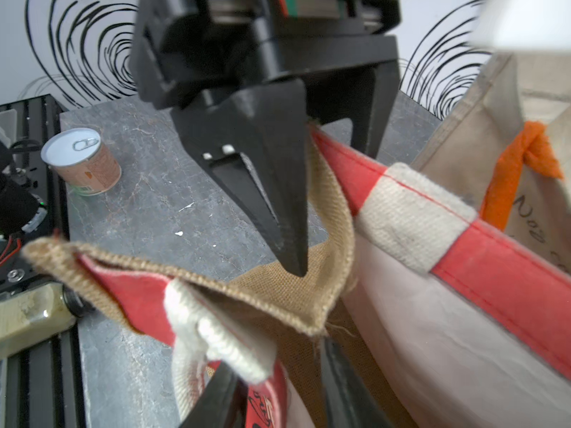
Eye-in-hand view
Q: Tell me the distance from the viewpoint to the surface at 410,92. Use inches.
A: 23.6 in
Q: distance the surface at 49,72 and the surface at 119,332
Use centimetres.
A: 52.9 cm
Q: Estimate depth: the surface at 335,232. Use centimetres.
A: 10.9 cm
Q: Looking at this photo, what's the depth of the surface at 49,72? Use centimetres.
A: 48.4 cm
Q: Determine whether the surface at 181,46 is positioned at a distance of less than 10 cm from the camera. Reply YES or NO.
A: YES
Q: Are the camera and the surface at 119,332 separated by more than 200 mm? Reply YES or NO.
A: YES
